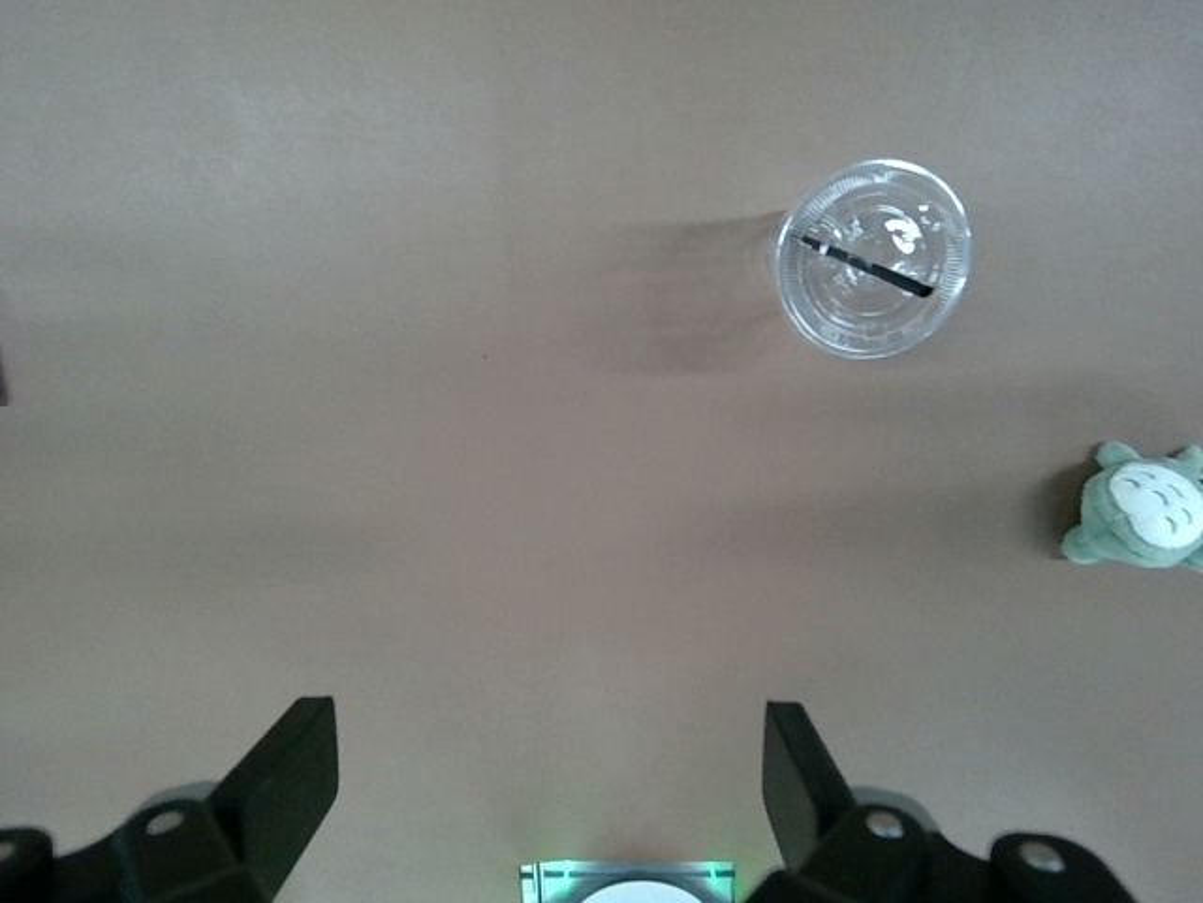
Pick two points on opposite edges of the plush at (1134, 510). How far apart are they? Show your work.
Real span ≈ 7.8 cm
Edges: (1132, 562), (1137, 453)
Apparent span = √((1137 − 1132)² + (562 − 453)²) = 109 px
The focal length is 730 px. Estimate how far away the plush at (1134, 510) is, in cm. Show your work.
Depth = focal length × real span ÷ apparent span = 730 × 7.8 ÷ 109 = 52.2 cm
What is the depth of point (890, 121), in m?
0.478
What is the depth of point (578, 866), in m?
0.666
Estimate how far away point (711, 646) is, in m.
0.595
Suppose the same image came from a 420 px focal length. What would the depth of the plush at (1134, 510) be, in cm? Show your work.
Depth = focal length × real span ÷ apparent span = 420 × 7.8 ÷ 109 = 30.1 cm
